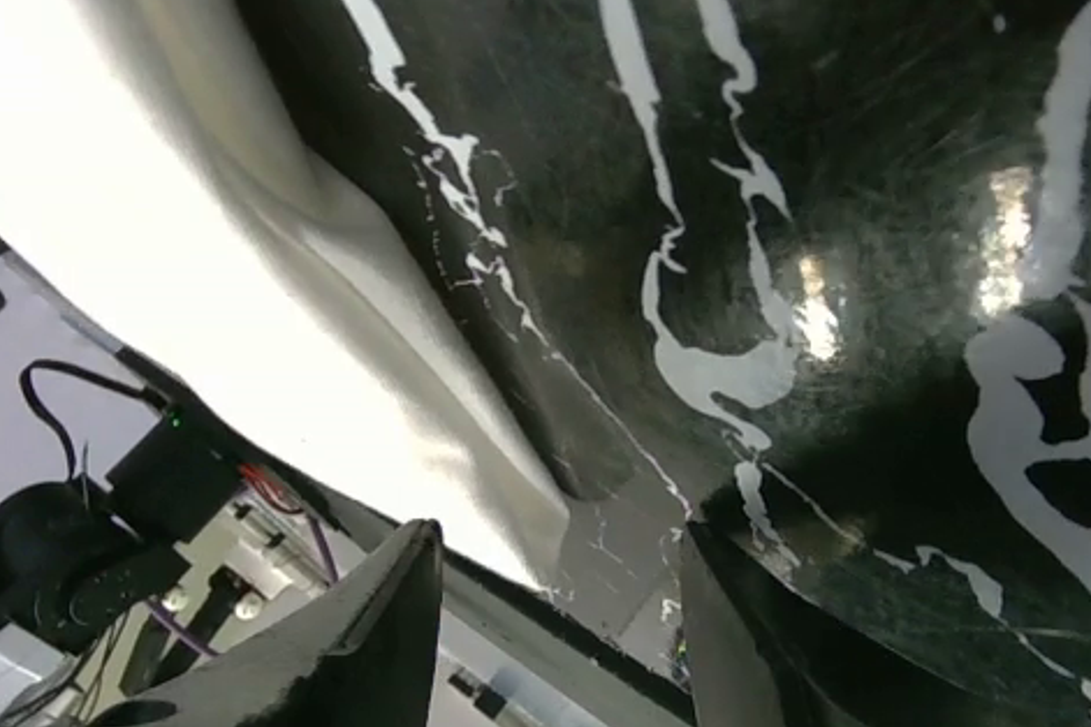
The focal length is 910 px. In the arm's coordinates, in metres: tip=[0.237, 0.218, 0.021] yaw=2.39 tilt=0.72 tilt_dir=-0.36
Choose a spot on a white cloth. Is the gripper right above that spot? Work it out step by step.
White cloth: pixel (28, 3)
Going straight down, the gripper lands at: (615, 468)
Gap right in the picture ≈ -0.069 m
Gap up in the picture ≈ 0.072 m
Picture right, in the arm's axes = (cos(yaw), sin(yaw)) = (cos(2.39), sin(2.39)) = (-0.731, 0.683)
Picture up, in the arm's axes = (-sin(yaw), cos(yaw)) = (-0.683, -0.731)
Move = gap right × picture right + gap up × picture up = -0.069 × (-0.731, 0.683) + 0.072 × (-0.683, -0.731) = (0.001, -0.100) m
New position = tip + move = (0.237, 0.218) + (0.001, -0.100) = (0.238, 0.118) m
Distance to move = √(0.001² + (-0.100)²) = 0.100 m
Lined up (within 0.02 m)? 0.100 ≥ 0.02, so no
